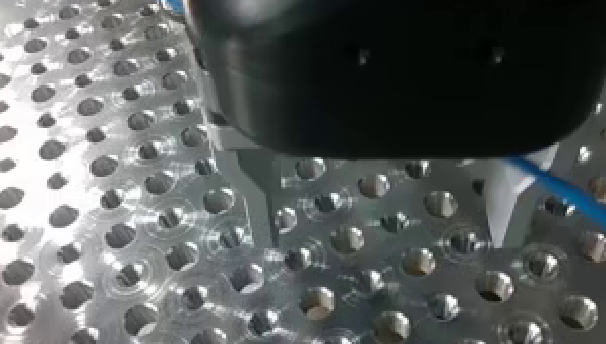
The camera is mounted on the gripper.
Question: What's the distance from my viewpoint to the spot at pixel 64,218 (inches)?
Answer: 7.3 in.

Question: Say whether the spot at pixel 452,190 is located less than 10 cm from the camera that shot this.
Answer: No.

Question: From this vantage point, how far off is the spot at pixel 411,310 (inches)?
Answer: 5.9 in.

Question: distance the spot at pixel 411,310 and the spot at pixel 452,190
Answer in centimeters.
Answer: 4.0 cm.

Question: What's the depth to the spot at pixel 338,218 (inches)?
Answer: 6.7 in.

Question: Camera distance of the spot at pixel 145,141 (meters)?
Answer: 0.200 m.

